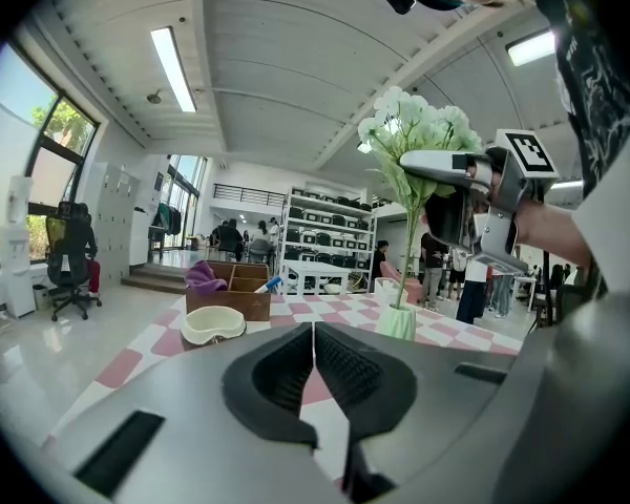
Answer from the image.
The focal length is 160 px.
Q: Tell me by how much point (200, 155) is farther from the camera than the small pale green vase at (398, 321).
A: 2.32 metres.
Q: Tell me by how much point (387, 233) is farther from the camera than the flowers at (417, 130).
A: 5.33 metres.
Q: Tell me by how much point (326, 288) is farther from the camera than point (426, 183).
A: 1.86 metres.
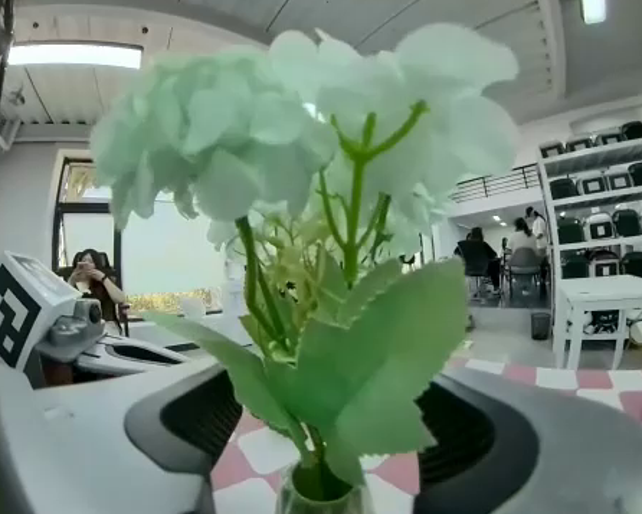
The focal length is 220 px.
Q: Tell me by how much point (164, 275) is farther from the camera than point (507, 341).
A: 0.82 metres.
